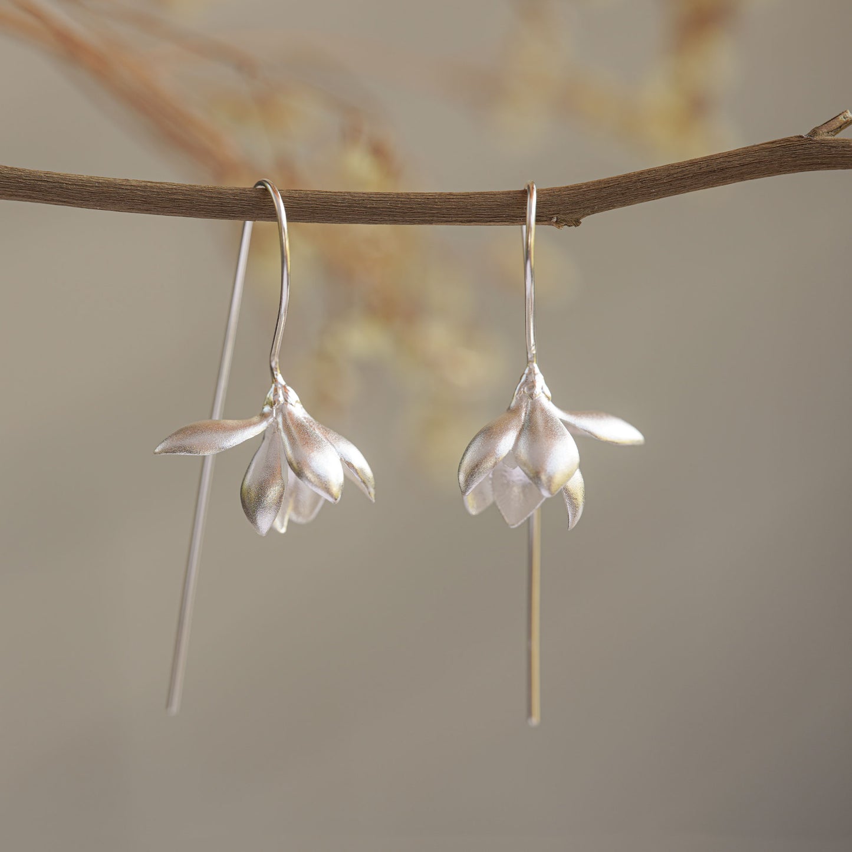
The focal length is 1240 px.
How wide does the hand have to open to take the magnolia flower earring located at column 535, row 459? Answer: 14 millimeters
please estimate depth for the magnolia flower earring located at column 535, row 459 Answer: 92 millimeters
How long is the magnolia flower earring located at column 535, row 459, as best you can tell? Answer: 41 millimeters
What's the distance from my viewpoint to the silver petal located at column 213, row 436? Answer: 93 millimeters
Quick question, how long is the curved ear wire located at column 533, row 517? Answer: 52 millimeters
